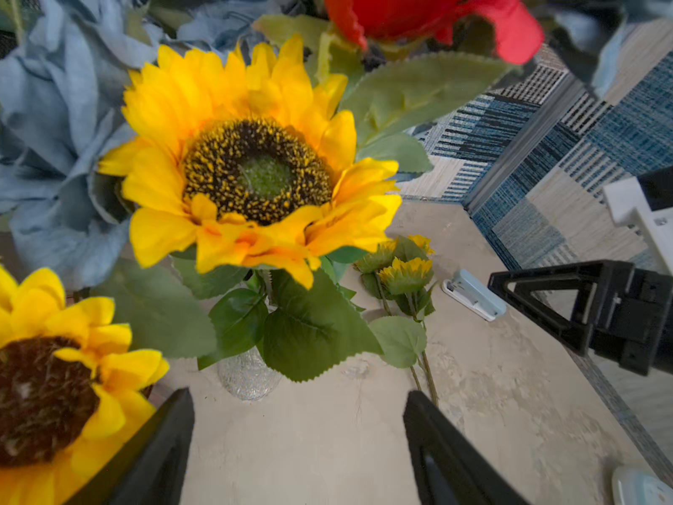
1. depth check: the spot at (237, 70) vs the spot at (637, 298), which is farther
A: the spot at (237, 70)
B: the spot at (637, 298)
B
2. depth check: the spot at (539, 171) vs the spot at (165, 75), which is farther
A: the spot at (539, 171)
B: the spot at (165, 75)
A
3. Depth to the spot at (86, 155), please.
A: 11.7 centimetres
B: 19.3 centimetres
C: 7.1 centimetres
C
4. Depth estimate for the spot at (107, 118), please.
A: 12.3 centimetres
B: 7.3 centimetres
B
5. What is the Euclidean distance between the spot at (637, 298) and the spot at (165, 75)?
A: 61.5 centimetres
B: 42.4 centimetres
C: 29.3 centimetres
D: 20.2 centimetres
C
